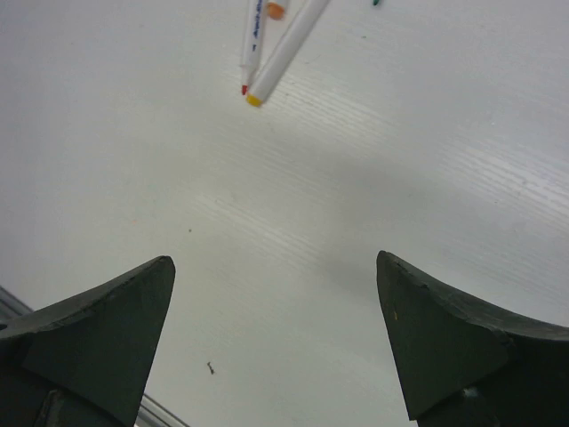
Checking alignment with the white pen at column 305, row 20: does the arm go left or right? Right.
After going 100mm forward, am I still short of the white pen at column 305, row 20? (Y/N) Y.
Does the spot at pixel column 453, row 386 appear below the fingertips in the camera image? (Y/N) Y.
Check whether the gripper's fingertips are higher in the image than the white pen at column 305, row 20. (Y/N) N.
